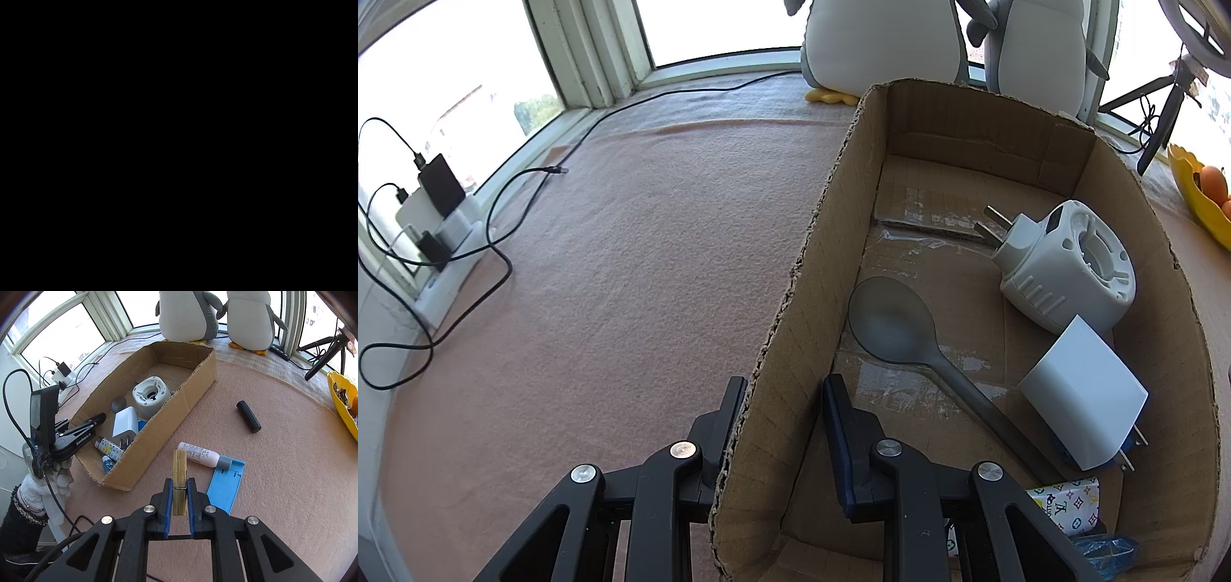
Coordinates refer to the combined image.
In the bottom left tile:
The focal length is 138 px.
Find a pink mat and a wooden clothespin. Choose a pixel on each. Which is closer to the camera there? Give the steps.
Pink mat: pixel (279, 481), depth ≈ 14.7 cm
Wooden clothespin: pixel (180, 470), depth ≈ 11.8 cm
Depths: 11.8 < 14.7
Closer to the camera: wooden clothespin
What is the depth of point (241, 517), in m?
0.144
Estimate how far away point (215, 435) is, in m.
0.193
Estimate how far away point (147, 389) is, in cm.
19.4
